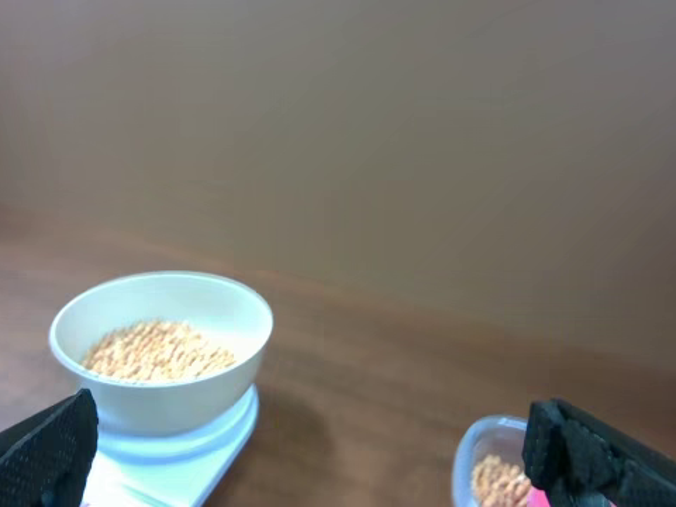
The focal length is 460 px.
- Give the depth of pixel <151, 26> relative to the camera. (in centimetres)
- Approximately 64.5 centimetres.
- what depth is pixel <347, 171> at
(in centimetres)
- I'd say 62.8 centimetres.
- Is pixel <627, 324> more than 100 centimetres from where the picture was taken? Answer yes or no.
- No.
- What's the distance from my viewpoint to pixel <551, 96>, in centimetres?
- It's roughly 52.8 centimetres from the lens.
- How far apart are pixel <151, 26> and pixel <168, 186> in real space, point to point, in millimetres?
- They're about 235 millimetres apart.
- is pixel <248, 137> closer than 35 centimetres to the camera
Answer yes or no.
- No.
